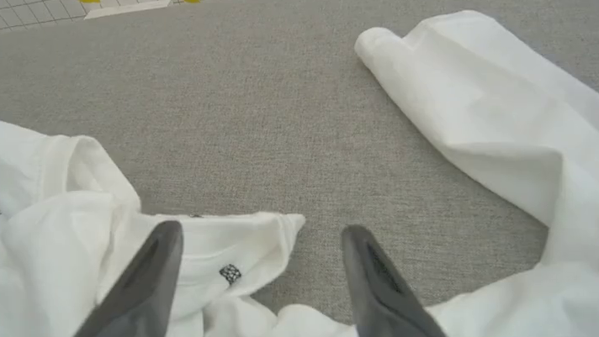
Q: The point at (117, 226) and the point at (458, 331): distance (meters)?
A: 0.14 meters
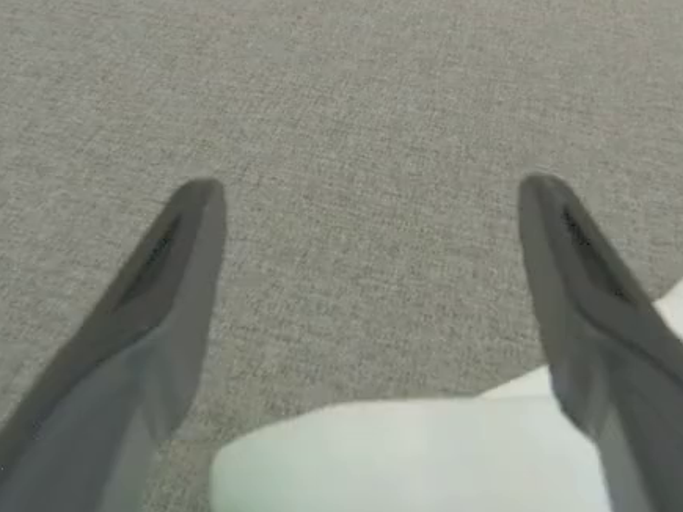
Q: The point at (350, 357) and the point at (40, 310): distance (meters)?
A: 0.07 meters
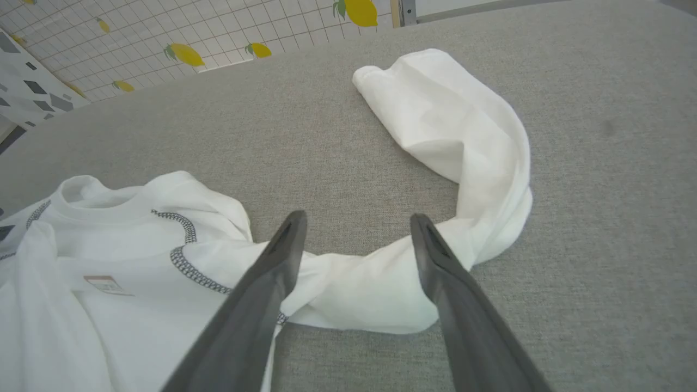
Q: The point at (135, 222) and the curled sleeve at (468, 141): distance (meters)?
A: 0.26 meters
